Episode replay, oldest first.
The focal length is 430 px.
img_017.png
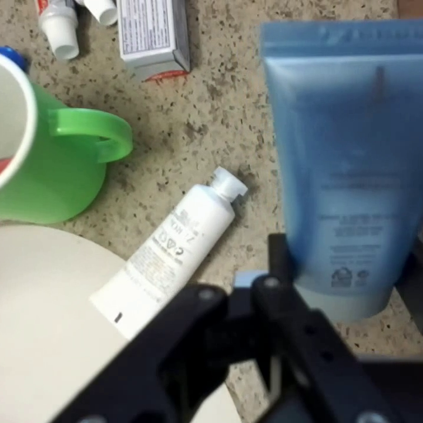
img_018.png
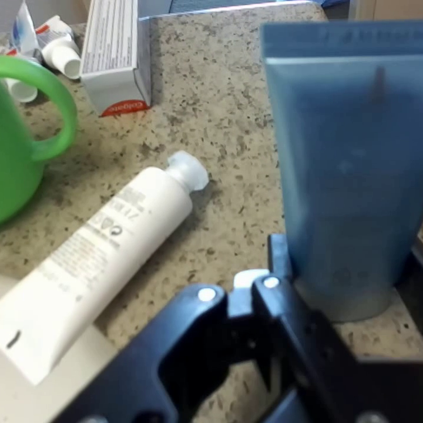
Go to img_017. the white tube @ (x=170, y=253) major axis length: 0.114 metres
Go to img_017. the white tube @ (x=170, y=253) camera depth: 0.243 metres
